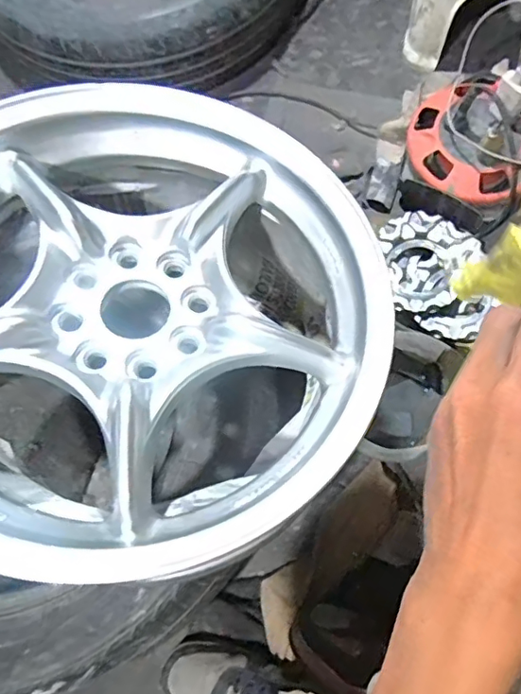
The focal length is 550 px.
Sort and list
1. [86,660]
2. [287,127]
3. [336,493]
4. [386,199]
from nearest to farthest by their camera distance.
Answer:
1. [86,660]
2. [336,493]
3. [386,199]
4. [287,127]

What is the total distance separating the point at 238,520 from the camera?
38.9 cm

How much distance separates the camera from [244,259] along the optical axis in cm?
63.2

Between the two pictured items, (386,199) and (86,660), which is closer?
(86,660)

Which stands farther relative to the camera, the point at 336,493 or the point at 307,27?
the point at 307,27

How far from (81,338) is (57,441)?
0.369 metres

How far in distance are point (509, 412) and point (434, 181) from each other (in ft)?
2.069

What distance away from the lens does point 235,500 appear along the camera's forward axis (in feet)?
1.327

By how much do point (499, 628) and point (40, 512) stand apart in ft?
1.091

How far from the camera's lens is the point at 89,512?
0.429 metres

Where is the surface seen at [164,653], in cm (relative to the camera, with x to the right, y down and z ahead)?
(-10.8, 35.9, 63.6)

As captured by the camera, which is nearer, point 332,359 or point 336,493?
point 332,359

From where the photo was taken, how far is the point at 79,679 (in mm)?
526

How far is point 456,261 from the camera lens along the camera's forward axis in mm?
739

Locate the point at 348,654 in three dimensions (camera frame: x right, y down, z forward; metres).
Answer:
(0.094, 0.325, 0.548)

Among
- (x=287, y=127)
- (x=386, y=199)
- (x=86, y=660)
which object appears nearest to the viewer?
(x=86, y=660)

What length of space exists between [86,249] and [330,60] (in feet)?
2.196

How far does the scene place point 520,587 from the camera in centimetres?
19.2

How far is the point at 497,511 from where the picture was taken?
7.96 inches

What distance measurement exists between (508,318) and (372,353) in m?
0.198

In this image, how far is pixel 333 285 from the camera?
19.53 inches

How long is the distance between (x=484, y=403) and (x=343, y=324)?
0.260 m

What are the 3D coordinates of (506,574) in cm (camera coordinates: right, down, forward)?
(9.5, 8.8, 19.5)
